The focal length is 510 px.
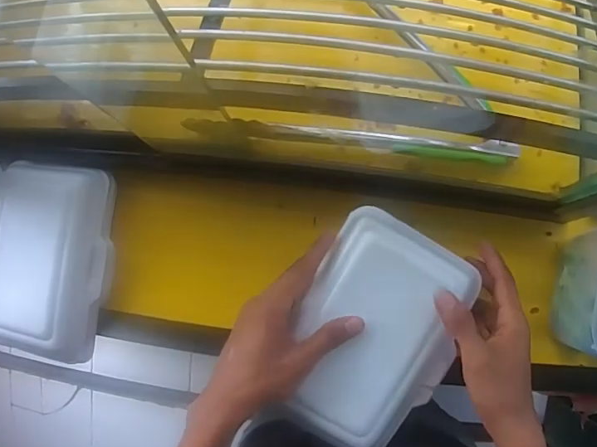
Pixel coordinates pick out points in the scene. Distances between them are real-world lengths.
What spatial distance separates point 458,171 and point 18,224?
16.38 inches

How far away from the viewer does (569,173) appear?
42.0 cm

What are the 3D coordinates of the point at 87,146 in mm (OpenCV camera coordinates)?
(-204, -76, 460)

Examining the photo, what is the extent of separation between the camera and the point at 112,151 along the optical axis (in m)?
0.461

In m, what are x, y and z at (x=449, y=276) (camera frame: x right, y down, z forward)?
(0.120, 0.042, 0.394)

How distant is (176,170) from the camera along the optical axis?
1.536 feet

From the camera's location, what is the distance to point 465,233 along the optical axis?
47.2 cm

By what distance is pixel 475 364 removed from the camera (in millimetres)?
349

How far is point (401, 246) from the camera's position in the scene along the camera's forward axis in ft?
1.316

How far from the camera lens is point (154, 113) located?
0.442 metres

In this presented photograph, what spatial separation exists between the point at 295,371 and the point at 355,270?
0.091 meters

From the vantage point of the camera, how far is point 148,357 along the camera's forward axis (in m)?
1.371

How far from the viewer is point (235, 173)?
47.4cm

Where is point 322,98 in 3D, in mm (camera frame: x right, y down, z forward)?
(19, -104, 417)
